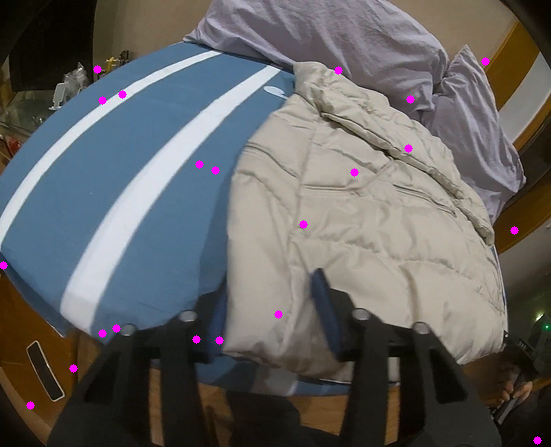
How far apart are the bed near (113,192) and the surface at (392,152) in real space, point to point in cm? 30 cm.
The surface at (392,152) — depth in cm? 23 cm.
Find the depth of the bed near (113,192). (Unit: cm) 13 cm.
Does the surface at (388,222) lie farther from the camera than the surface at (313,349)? Yes.
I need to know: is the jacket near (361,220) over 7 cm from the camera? Yes.
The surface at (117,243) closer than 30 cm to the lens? Yes.
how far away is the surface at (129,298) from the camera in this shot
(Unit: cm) 10 cm.
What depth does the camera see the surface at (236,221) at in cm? 11 cm.
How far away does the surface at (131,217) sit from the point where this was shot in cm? 13 cm.
